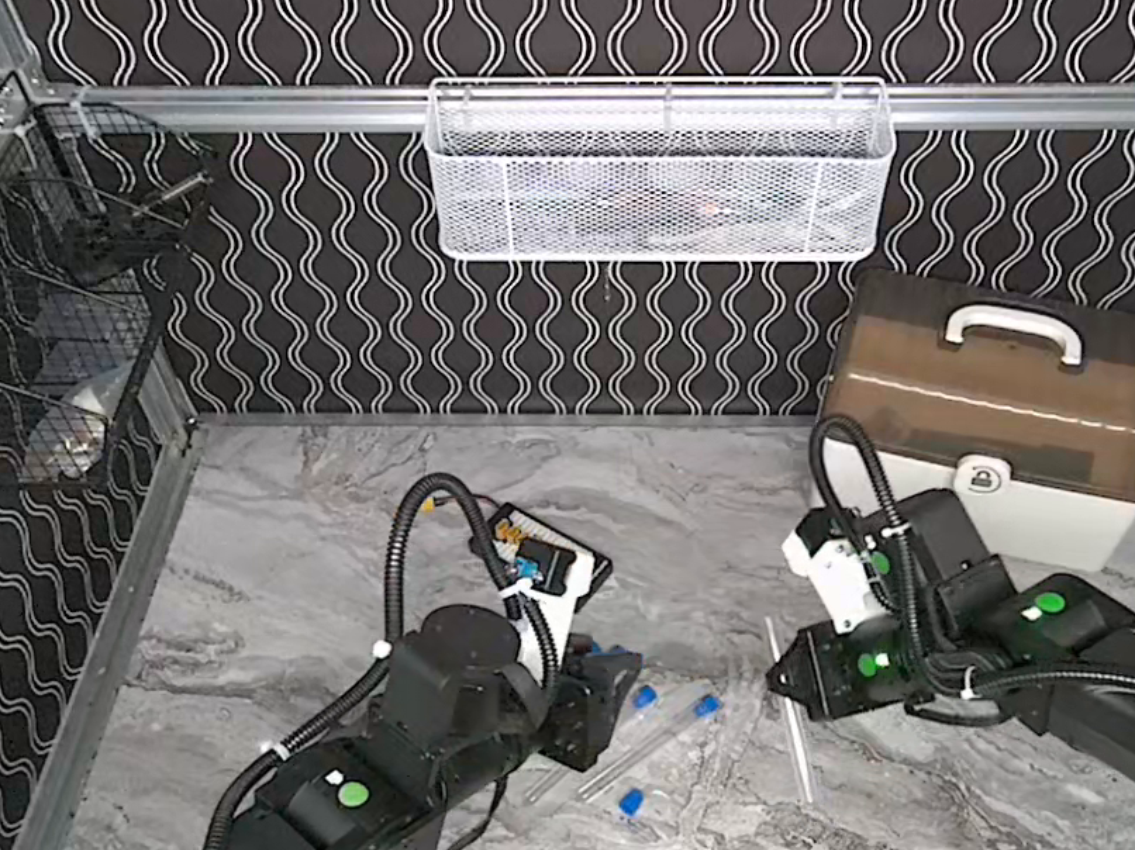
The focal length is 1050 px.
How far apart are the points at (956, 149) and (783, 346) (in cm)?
28.0
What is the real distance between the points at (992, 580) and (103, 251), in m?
0.80
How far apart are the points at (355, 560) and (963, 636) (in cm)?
69.7
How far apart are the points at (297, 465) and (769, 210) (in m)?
0.59
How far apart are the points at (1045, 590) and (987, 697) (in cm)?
7.2
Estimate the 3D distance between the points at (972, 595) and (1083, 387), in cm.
45.1
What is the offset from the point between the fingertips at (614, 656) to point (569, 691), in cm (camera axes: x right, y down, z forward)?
-2.8, 1.0, -10.4
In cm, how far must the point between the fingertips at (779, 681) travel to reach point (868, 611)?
11.7
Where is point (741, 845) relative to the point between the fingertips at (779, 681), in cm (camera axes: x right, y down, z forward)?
-1.9, 15.5, 9.2
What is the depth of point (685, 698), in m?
0.99
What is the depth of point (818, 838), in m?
0.92
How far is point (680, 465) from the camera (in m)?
1.20
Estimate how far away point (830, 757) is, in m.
0.97
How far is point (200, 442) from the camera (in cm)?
123.9
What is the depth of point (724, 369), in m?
1.23
